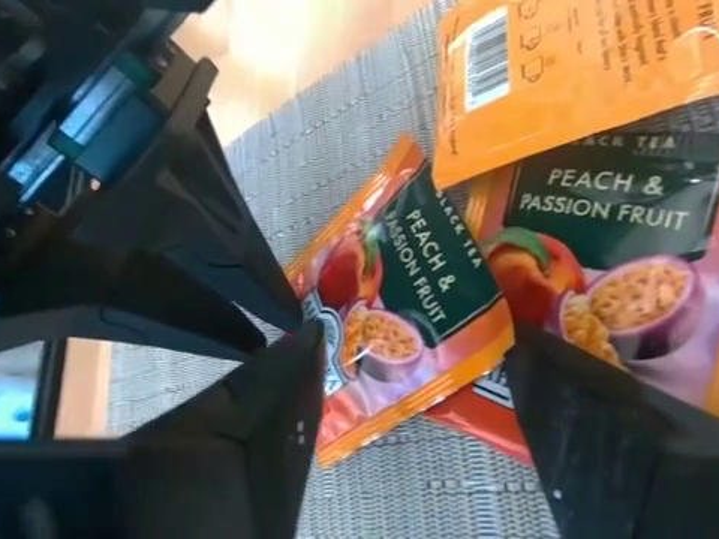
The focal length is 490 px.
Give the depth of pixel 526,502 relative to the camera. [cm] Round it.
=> 10
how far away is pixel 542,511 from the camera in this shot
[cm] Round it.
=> 10
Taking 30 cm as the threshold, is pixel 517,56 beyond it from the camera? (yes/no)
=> No
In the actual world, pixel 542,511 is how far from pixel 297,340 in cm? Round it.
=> 6
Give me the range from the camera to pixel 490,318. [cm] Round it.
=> 11
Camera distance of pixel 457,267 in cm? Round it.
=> 12
